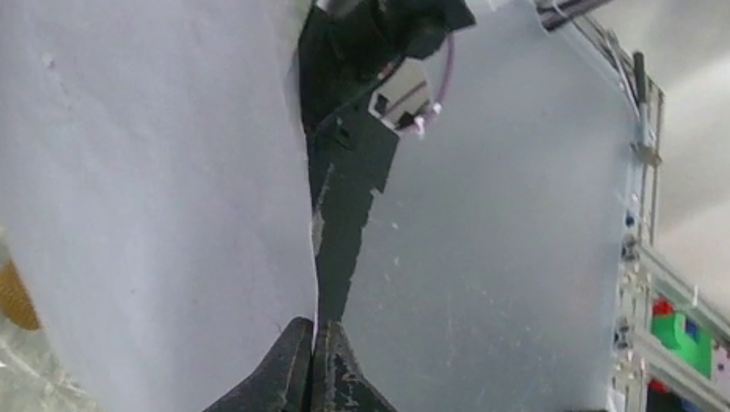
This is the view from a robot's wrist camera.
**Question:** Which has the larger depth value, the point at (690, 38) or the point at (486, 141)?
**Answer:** the point at (690, 38)

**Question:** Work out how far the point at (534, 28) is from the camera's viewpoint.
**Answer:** 34.0 inches

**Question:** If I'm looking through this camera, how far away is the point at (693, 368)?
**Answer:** 35.6 inches

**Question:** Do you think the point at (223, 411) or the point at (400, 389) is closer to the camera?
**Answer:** the point at (223, 411)

